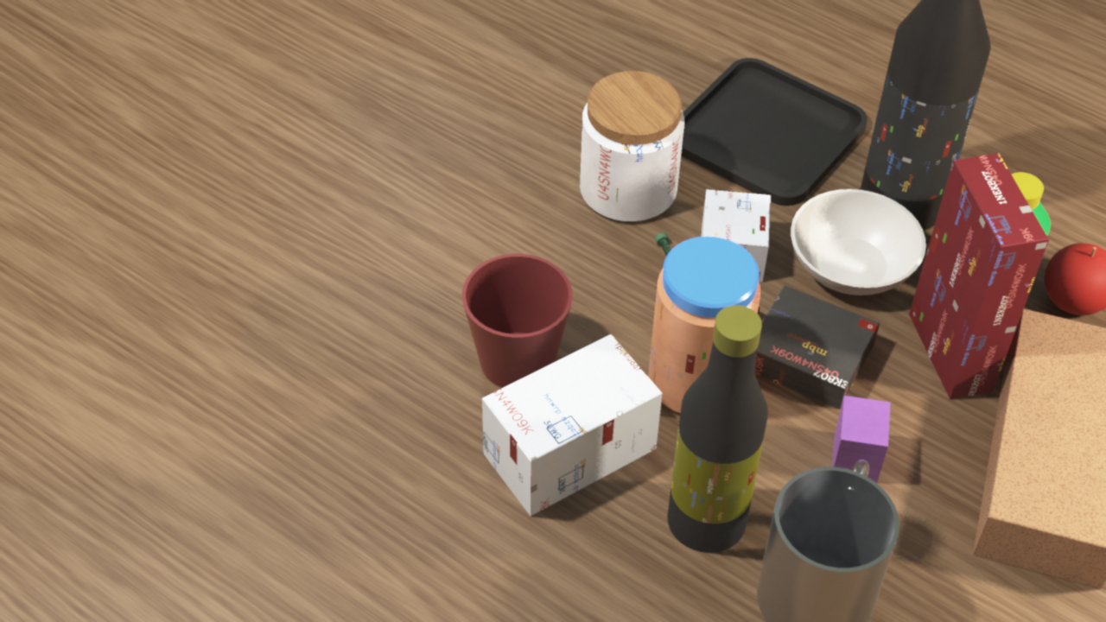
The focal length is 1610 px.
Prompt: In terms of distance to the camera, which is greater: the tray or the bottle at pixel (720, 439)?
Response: the tray

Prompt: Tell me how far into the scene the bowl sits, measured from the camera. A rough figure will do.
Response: 1.4m

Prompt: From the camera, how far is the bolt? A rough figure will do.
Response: 1.4m

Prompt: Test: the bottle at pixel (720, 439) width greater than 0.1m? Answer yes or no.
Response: no

